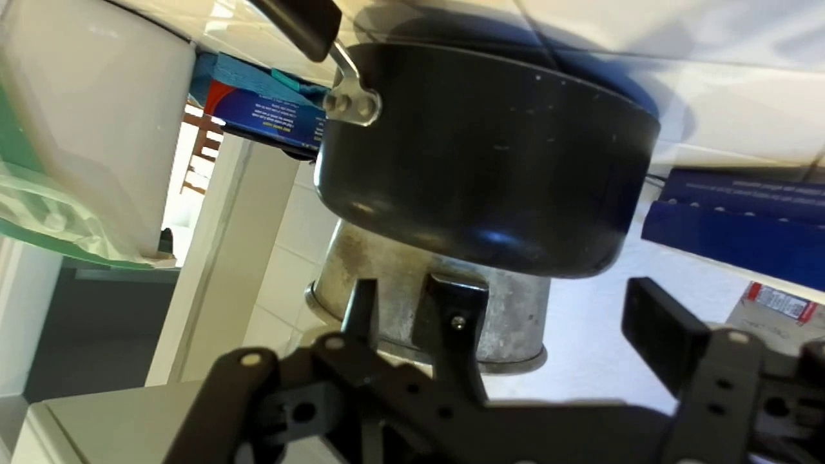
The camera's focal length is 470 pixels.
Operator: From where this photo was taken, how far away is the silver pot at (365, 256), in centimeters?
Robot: around 24.5cm
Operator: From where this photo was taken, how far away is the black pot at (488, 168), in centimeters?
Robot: around 20.1cm
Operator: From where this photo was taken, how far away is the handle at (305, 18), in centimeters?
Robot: around 19.5cm
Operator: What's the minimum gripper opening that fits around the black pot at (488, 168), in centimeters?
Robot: around 8.7cm
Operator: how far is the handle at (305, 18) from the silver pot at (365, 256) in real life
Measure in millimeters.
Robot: around 114mm
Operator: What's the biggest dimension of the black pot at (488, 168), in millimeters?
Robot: around 161mm
